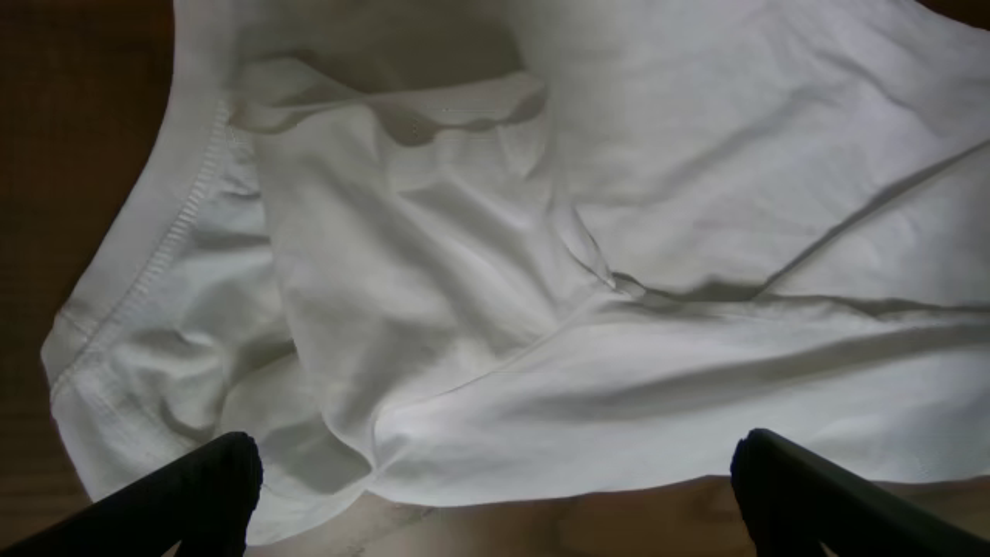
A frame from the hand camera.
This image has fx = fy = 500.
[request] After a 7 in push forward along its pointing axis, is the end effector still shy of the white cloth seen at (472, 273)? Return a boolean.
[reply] false
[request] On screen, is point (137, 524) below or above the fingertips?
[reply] below
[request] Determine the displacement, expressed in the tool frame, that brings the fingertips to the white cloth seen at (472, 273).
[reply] left: 0.5 in, down: 1.0 in, forward: 5.2 in
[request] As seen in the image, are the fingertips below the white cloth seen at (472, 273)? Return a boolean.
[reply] true
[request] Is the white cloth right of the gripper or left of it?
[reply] left
